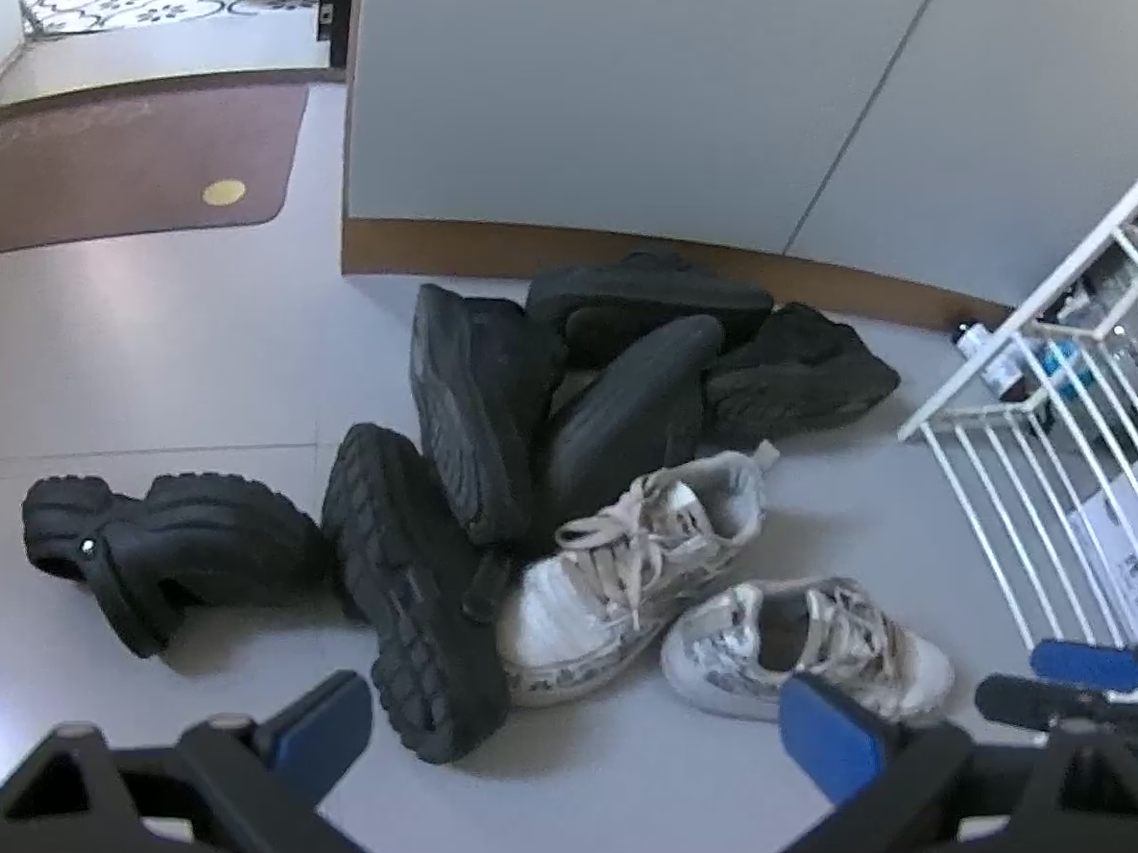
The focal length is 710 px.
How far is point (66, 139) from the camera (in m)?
0.74
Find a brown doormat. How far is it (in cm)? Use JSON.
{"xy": [166, 158], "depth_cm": 75.7}
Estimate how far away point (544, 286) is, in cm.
62.7
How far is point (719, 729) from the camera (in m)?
0.57
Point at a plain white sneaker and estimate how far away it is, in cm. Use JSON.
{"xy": [582, 609], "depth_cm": 52.3}
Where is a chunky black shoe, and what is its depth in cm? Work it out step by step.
Pixel: (412, 571)
Edges: (358, 607), (487, 565)
Size in the image = sqrt((487 - 358)^2 + (607 - 565)^2) = 136 px
Real size ≈ 10.0 cm
Distance from the camera = focal length * real size / size in the image = 710 * 10.0 / 136 = 52.2 cm
